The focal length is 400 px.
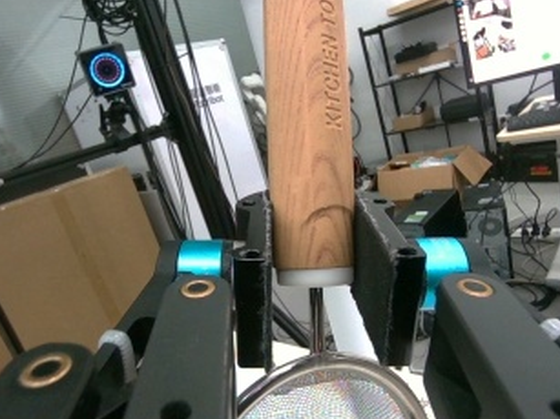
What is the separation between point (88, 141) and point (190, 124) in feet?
4.602

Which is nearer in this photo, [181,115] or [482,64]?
[181,115]

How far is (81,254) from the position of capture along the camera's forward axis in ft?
5.778

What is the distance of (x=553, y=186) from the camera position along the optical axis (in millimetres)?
2276

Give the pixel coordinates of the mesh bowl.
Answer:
(325, 403)

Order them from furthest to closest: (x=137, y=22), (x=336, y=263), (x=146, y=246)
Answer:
1. (x=146, y=246)
2. (x=137, y=22)
3. (x=336, y=263)

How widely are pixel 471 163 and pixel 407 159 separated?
42.7 centimetres

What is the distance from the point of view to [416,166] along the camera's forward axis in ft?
7.959

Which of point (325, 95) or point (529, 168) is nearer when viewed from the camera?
point (325, 95)

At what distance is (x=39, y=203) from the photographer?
1.676m

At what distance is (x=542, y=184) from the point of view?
7.665 feet

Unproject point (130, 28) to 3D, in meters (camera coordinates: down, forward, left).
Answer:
(-0.567, 1.221, 0.467)

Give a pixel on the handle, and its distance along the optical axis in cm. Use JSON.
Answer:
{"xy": [307, 130], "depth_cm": 11.5}

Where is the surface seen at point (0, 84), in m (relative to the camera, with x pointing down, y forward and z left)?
(-0.773, 2.388, 1.724)

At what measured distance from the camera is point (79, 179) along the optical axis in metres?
1.898

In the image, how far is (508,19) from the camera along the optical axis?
1352 mm

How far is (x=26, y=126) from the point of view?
2.473 m

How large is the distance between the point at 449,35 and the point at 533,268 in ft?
5.515

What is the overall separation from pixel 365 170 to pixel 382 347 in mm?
3146
